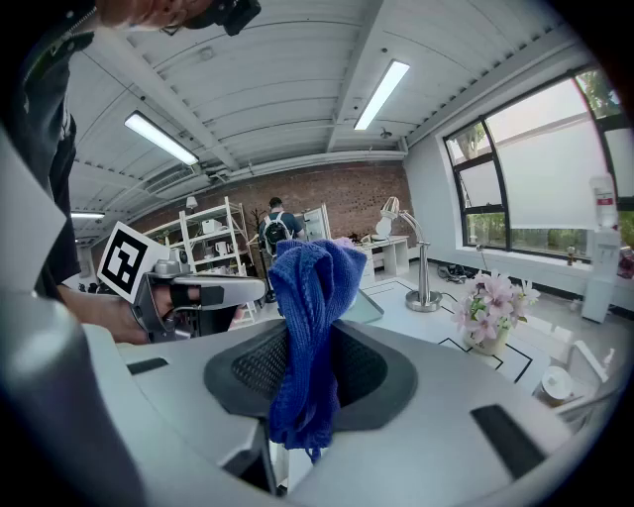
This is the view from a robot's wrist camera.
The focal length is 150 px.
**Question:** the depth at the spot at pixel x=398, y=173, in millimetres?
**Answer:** 3168 millimetres

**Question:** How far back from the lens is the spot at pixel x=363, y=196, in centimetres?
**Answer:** 314.3 centimetres

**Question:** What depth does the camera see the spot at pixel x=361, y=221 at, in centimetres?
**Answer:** 318.9 centimetres

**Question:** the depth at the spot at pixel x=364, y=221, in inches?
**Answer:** 125.8 inches

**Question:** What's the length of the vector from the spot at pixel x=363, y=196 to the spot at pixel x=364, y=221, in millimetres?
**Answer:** 556 millimetres

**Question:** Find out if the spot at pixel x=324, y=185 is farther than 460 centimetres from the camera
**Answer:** No

